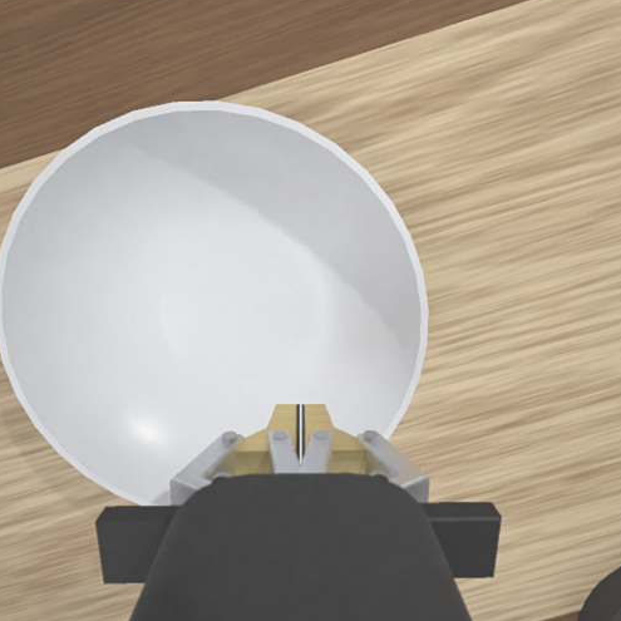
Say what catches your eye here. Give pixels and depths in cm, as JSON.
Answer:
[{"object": "bowl", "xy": [203, 291], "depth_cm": 19.3}]

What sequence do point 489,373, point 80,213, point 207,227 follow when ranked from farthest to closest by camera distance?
point 489,373, point 207,227, point 80,213

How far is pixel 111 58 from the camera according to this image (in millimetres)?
175

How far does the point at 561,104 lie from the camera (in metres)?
0.186

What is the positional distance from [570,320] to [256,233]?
0.555ft

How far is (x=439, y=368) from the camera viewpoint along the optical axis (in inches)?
8.29

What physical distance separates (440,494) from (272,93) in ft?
0.756

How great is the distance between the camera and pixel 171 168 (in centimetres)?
16.6

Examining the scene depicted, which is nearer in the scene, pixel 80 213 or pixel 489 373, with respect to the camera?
pixel 80 213

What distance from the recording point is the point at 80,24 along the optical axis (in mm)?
172

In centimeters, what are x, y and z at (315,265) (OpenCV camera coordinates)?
(0.2, -2.2, 19.1)

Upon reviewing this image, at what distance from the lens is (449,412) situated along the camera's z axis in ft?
0.710

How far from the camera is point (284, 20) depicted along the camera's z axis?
17.5 centimetres

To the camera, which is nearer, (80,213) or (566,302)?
(80,213)

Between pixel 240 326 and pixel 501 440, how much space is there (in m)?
0.159

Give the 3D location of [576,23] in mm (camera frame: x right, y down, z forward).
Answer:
(119, -129, 179)

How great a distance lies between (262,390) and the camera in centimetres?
20.5

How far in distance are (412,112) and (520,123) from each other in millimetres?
52
